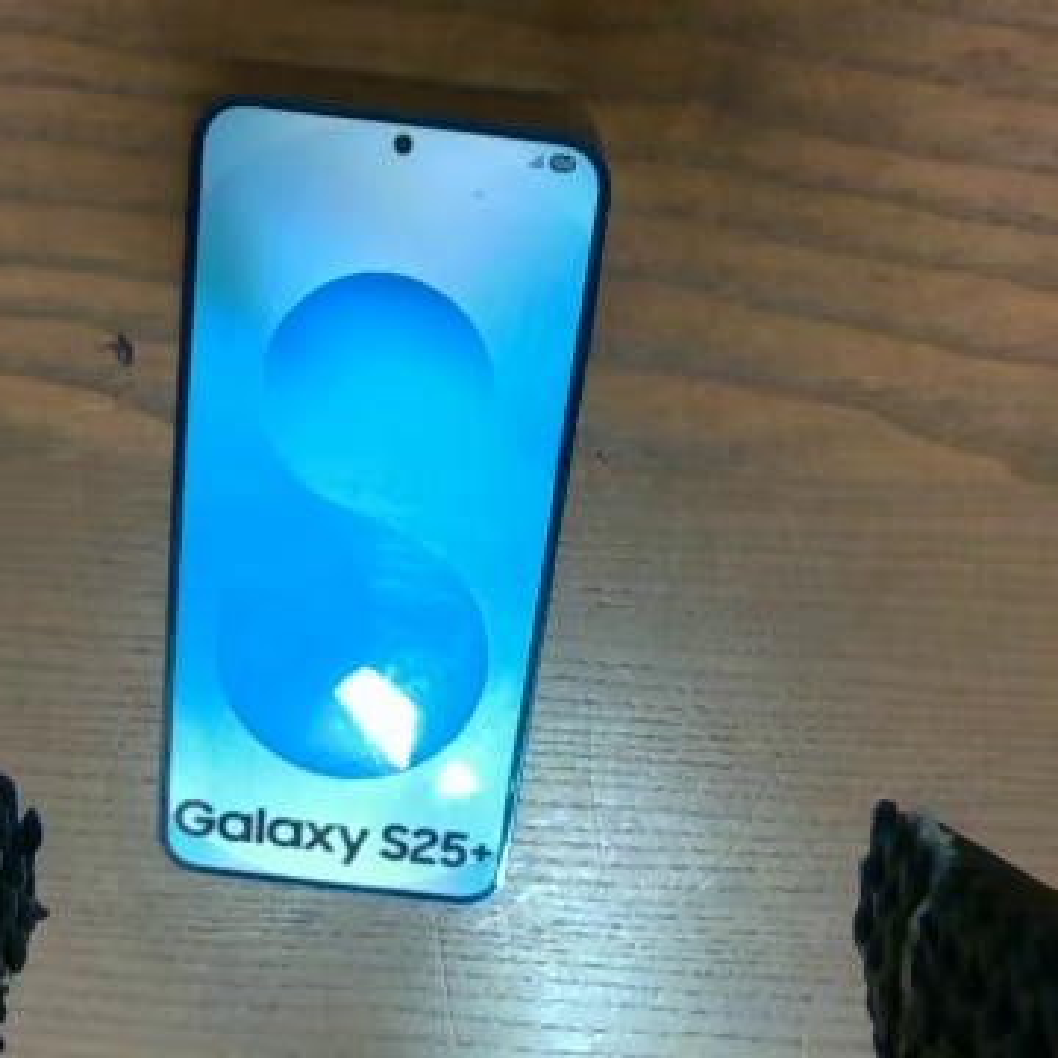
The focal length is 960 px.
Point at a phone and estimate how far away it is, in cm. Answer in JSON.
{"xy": [392, 233], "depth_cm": 17.2}
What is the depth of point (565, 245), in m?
0.17
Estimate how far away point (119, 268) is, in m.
0.18
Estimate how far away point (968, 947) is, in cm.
8.4
